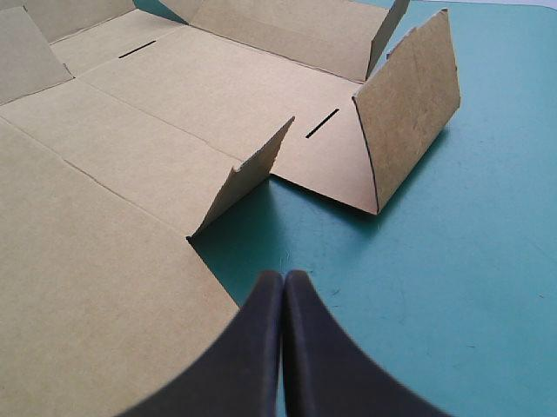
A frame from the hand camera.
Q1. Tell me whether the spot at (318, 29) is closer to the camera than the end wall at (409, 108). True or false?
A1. False

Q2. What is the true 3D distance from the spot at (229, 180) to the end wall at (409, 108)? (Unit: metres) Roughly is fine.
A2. About 0.16 metres

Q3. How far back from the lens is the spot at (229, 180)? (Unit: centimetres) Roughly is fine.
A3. About 28 centimetres

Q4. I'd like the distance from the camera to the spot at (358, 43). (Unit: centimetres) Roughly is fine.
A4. About 56 centimetres

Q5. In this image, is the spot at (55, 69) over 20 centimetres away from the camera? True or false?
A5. True

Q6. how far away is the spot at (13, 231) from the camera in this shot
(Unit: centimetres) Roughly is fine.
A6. About 33 centimetres

